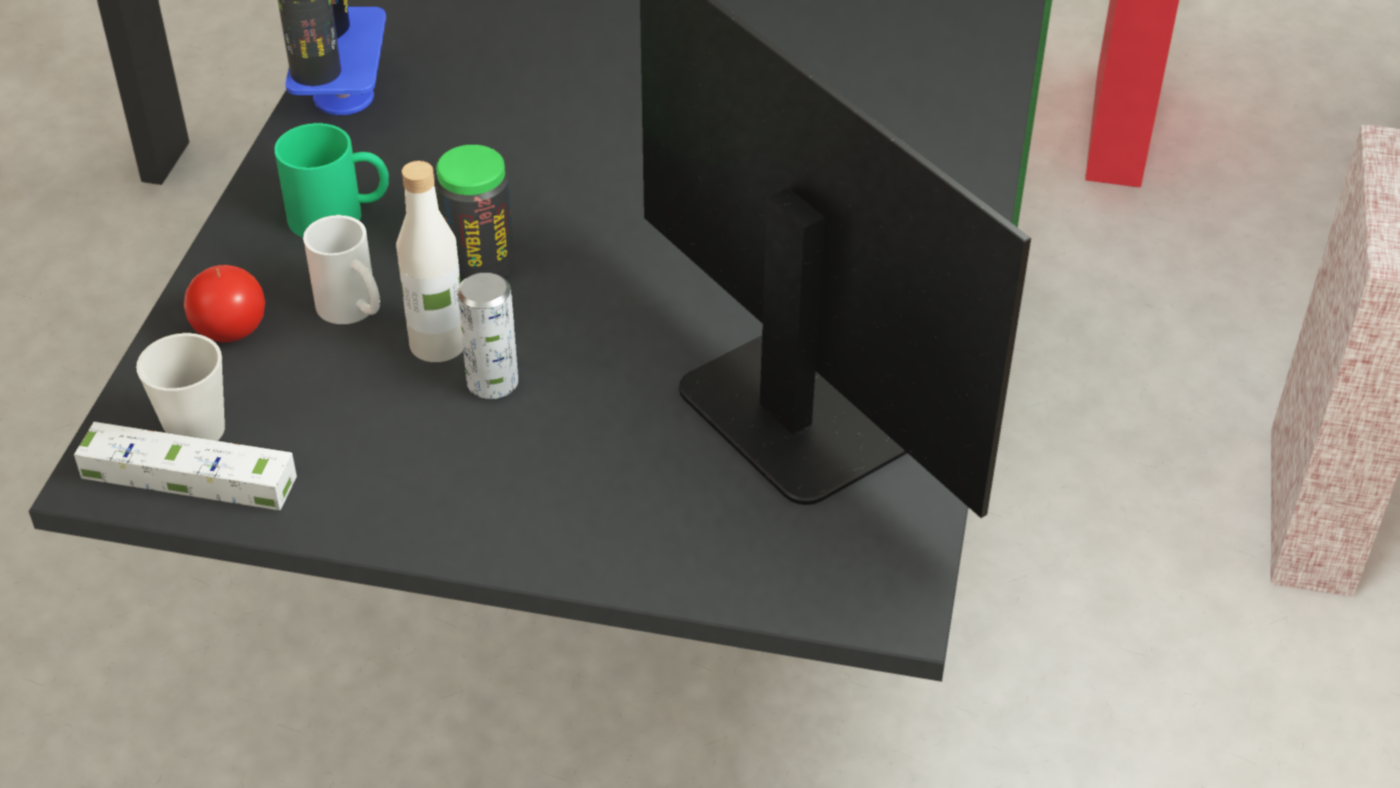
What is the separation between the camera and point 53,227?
3439 millimetres

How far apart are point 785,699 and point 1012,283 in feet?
4.009

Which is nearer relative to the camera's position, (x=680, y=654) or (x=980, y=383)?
(x=980, y=383)

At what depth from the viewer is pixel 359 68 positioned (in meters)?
2.331

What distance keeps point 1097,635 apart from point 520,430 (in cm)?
113.3

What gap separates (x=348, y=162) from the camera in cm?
218.2

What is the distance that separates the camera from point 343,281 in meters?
2.082

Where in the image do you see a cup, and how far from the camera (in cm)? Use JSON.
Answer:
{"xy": [185, 385], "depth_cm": 200.3}

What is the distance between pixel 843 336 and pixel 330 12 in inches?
30.57

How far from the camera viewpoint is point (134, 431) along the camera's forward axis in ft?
6.420

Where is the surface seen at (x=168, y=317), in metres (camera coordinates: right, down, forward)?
(-0.573, -0.082, 2.129)

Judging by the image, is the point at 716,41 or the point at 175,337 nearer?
the point at 716,41

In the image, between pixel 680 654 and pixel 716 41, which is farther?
pixel 680 654

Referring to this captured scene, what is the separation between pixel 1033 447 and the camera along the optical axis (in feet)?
10.073

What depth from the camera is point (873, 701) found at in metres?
2.720

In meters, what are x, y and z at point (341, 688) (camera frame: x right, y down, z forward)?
(-0.496, 0.407, 2.731)

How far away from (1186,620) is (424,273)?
135.5 cm

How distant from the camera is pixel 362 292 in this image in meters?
2.107
